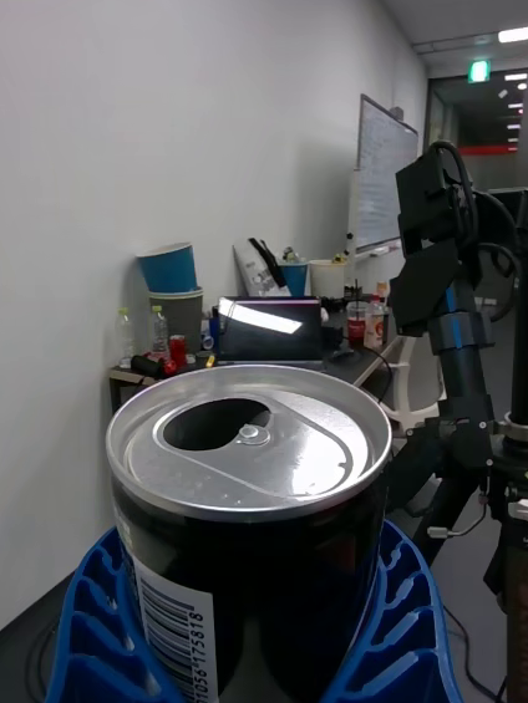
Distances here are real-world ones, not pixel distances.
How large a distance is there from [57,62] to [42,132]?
0.20 meters

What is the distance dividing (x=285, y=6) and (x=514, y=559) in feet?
9.10

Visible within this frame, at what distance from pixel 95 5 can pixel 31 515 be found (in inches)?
60.30

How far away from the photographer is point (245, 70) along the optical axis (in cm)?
220.2

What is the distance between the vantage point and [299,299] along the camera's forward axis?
67.92 inches

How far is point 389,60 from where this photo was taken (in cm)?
421.1

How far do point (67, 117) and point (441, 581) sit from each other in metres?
1.93

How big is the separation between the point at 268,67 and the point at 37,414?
6.468 feet

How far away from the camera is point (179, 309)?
5.614 ft

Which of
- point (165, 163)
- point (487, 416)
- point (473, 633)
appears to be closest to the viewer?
point (487, 416)

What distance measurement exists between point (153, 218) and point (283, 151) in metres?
1.17

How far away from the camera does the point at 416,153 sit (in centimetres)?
426.3

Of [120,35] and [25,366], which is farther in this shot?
[120,35]

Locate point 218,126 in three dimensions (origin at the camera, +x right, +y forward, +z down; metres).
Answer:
(-0.192, 2.064, -0.951)

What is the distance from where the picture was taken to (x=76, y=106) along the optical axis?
1406mm

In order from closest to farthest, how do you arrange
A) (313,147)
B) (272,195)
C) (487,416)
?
(487,416) → (272,195) → (313,147)

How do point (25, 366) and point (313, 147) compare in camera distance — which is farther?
point (313, 147)

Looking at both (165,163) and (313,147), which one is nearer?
(165,163)

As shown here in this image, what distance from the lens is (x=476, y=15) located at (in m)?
4.30

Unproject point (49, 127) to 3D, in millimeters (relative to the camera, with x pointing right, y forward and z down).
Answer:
(-592, 1329, -619)

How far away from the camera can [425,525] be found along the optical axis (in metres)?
0.64

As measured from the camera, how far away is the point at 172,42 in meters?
1.74

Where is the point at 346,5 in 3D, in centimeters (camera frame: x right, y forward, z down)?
(54.0, 321.0, -226.2)
